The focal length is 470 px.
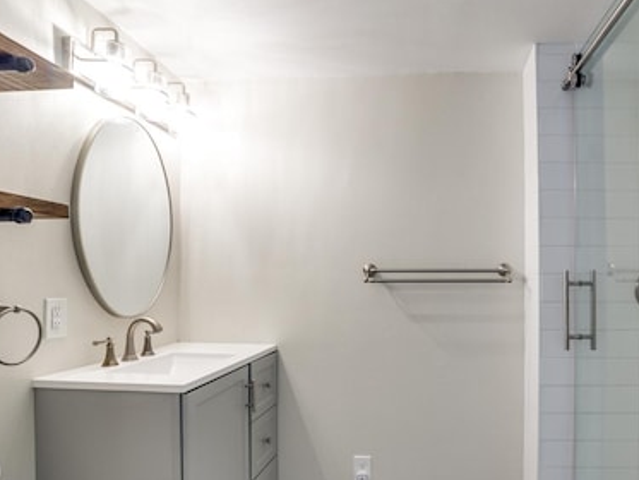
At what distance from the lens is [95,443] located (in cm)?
147

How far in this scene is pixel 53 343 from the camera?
5.24 ft

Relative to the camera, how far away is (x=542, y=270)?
178 centimetres

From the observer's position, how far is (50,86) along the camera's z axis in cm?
130

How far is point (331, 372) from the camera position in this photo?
2.13m

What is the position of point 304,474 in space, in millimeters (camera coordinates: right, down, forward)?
(-62, 1081, 2121)

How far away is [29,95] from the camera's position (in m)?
1.56

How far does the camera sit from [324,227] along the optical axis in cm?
220

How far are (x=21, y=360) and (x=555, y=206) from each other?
187 centimetres

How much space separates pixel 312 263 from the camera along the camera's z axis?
2198 millimetres

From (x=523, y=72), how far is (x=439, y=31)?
514 mm

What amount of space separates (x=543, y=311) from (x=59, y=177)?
1.78 meters

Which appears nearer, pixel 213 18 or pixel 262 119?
pixel 213 18

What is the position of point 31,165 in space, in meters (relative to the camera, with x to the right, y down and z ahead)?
(-0.82, -0.21, 1.56)

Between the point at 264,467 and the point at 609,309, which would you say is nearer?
the point at 609,309

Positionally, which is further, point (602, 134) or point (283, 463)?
point (283, 463)

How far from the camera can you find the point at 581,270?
5.57ft

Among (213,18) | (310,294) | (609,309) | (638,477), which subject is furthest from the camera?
(310,294)

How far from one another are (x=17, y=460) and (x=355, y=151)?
1.63 m

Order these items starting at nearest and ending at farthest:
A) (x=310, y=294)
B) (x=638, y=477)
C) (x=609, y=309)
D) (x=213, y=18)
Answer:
(x=638, y=477), (x=609, y=309), (x=213, y=18), (x=310, y=294)

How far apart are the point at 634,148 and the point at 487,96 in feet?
2.83

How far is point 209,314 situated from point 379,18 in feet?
4.79

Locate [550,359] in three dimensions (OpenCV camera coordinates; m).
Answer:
(0.93, 0.48, 1.73)
